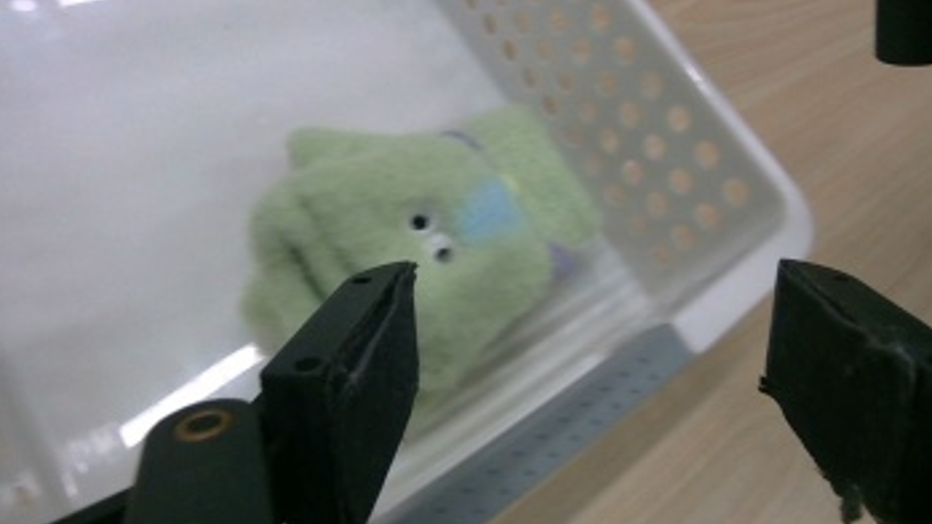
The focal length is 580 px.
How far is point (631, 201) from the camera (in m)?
0.224
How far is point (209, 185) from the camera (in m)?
0.201
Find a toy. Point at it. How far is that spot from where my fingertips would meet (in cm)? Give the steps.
Where the fingertips would meet: at (599, 295), depth: about 11.4 cm
Toy: at (396, 223), depth: about 15.4 cm
Ahead = object depth - fingertip depth = 15.4 - 11.4 = 4.0 cm
Right of the fingertips: about -5.1 cm
Down from the fingertips: about -1.6 cm
Total distance = sqrt(ahead^2 + right^2 + down^2) = sqrt(4.0^2 + (-5.1)^2 + (-1.6)^2) = 6.7 cm
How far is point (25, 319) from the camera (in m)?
0.168
